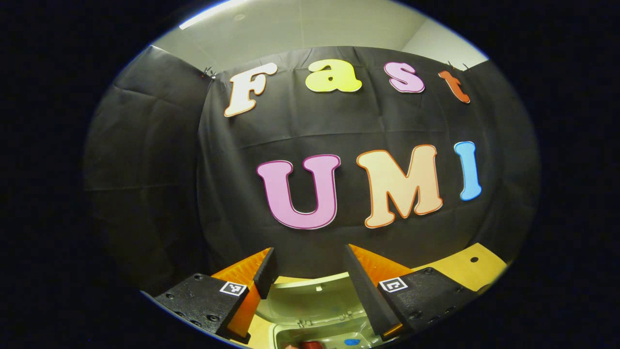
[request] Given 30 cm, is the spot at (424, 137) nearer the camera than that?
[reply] Nope
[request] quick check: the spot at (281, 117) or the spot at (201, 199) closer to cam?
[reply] The spot at (281, 117)
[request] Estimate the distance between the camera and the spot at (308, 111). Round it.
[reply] 49 cm
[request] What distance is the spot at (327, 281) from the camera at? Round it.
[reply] 11 cm
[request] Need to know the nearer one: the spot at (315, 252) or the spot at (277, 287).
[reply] The spot at (277, 287)
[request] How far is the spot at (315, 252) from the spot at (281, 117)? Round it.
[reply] 59 cm
